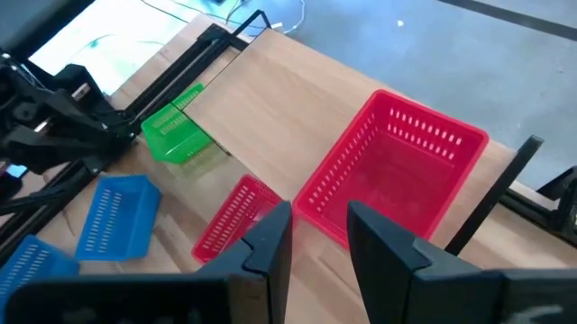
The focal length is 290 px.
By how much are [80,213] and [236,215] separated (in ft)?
1.260

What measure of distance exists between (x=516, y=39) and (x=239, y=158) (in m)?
1.686

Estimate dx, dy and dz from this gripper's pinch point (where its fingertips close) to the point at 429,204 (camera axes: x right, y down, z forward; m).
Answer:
(0.126, 0.023, 0.182)

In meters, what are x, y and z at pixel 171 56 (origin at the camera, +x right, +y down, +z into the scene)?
(-0.319, -0.282, 0.760)

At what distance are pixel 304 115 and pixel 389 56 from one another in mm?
1408

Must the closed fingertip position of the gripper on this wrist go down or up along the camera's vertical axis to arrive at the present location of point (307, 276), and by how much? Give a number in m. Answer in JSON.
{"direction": "down", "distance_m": 0.156}

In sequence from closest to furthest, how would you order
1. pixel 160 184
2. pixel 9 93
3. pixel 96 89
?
pixel 9 93
pixel 96 89
pixel 160 184

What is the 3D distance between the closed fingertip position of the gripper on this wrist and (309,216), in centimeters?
15.7

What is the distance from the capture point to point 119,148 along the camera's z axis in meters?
0.647

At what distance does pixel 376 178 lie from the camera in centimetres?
31.6

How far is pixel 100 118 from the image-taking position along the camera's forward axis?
2.120 feet

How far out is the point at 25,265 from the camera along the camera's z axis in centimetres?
55.0

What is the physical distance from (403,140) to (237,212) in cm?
29.7

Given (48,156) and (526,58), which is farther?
(526,58)

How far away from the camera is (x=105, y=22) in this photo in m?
2.587

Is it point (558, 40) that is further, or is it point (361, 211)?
point (558, 40)

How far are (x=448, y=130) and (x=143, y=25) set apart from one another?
2743mm

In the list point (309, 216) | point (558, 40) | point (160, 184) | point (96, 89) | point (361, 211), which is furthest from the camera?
point (558, 40)

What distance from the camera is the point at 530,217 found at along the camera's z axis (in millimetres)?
391

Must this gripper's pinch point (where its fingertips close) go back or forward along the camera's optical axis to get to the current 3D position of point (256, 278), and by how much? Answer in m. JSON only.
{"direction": "back", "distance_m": 0.058}

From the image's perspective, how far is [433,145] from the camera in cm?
30.4

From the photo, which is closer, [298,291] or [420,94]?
[298,291]

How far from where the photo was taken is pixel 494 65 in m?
1.401

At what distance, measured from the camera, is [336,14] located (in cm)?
184.0

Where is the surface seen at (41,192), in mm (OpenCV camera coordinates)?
(-529, 61, 607)

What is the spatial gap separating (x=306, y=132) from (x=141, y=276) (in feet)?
1.150

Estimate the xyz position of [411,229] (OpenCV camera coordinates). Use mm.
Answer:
(116, 66, 286)
